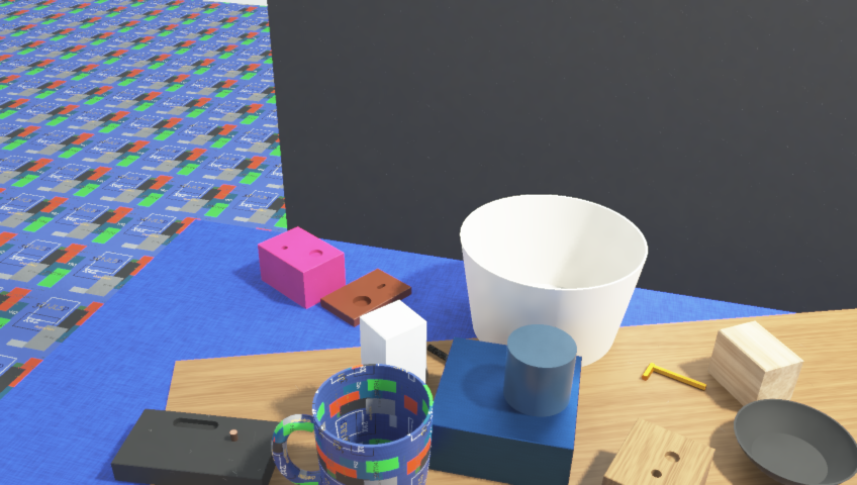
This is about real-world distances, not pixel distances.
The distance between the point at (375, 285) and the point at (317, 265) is 6 centimeters.
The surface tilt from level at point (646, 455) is 0 deg.
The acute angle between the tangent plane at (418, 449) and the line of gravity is 1 deg.
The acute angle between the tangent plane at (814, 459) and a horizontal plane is 0 deg.
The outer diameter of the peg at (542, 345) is 5 centimeters.
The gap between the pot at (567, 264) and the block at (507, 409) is 2 centimeters.
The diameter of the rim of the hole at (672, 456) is 1 centimeter.
